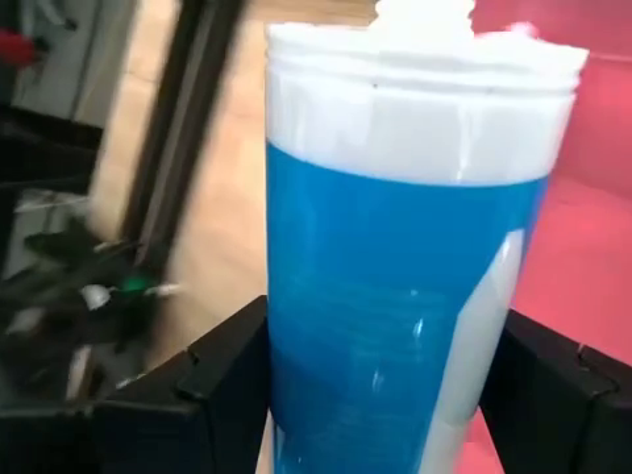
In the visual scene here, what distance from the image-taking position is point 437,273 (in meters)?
0.06

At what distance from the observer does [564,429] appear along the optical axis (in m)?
0.06

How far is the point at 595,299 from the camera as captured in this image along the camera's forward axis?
22.2 cm

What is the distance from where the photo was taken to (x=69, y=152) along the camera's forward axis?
2.430ft

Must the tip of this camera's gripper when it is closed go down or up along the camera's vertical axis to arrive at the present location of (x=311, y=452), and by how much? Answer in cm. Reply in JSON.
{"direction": "down", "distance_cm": 2.3}

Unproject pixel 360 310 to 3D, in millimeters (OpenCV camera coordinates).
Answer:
(7, 11, 67)

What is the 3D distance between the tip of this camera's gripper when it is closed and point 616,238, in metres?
0.18

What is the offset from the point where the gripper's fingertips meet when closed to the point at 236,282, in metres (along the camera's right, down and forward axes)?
(-0.090, 0.024, 0.298)

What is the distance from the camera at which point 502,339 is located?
0.262 feet

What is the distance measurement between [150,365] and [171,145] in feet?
0.80

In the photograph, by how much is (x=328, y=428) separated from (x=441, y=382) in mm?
22

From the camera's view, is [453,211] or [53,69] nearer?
[453,211]

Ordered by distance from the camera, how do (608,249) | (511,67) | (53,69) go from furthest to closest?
(53,69) > (608,249) > (511,67)

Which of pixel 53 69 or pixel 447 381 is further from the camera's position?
pixel 53 69

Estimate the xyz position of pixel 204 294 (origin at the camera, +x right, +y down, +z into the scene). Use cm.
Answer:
(-11.2, 5.8, 43.6)

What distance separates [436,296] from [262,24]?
38.9 centimetres

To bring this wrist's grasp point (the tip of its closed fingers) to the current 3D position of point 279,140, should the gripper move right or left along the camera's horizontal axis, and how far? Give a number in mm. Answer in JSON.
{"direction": "left", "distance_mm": 21}

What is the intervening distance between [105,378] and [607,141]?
502mm

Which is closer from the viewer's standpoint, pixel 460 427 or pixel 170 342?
pixel 460 427

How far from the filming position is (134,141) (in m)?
0.51

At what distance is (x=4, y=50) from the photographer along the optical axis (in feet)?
9.77

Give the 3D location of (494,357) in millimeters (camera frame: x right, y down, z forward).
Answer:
(35, 24, 82)

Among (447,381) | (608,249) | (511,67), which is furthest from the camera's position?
(608,249)

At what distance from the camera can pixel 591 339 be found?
221mm

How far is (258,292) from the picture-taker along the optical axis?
387 millimetres

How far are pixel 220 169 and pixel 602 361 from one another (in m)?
0.39
